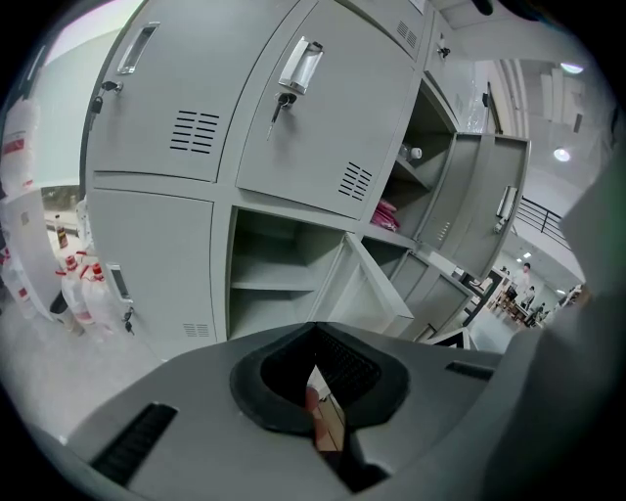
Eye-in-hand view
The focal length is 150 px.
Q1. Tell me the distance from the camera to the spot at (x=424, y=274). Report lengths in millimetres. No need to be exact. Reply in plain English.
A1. I'd say 405 mm.

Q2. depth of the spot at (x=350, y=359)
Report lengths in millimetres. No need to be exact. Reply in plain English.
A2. About 68 mm from the camera.

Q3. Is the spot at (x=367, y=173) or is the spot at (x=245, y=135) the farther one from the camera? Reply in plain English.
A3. The spot at (x=367, y=173) is further away.

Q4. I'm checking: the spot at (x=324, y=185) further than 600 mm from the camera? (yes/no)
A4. no

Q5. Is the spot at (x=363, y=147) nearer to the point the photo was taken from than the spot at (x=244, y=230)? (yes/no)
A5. yes

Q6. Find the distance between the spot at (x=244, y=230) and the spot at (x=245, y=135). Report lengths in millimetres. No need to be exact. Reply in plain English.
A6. Looks like 495 mm.

